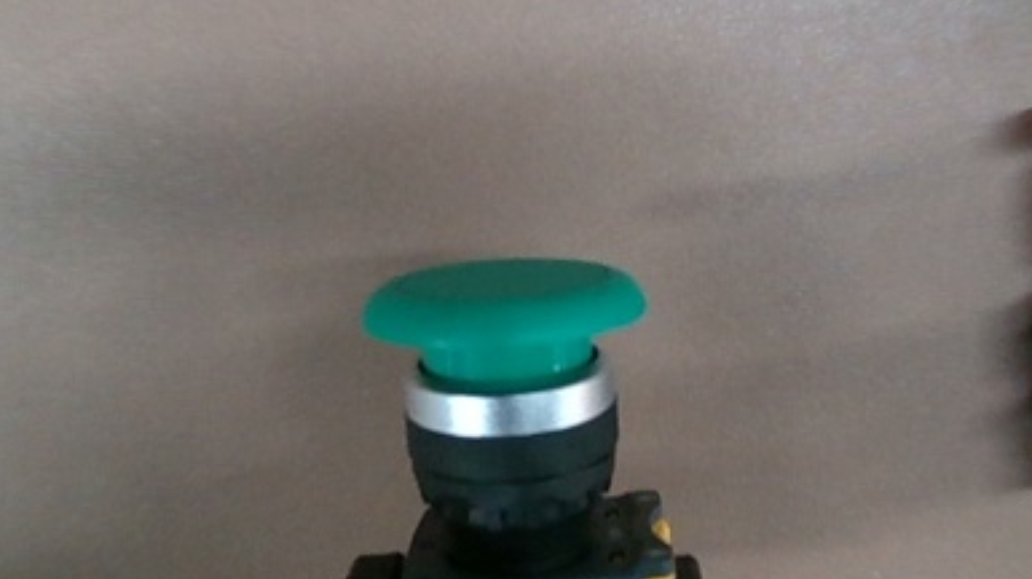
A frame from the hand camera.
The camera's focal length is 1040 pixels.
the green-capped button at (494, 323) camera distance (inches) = 5.2
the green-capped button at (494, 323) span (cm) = 3.6
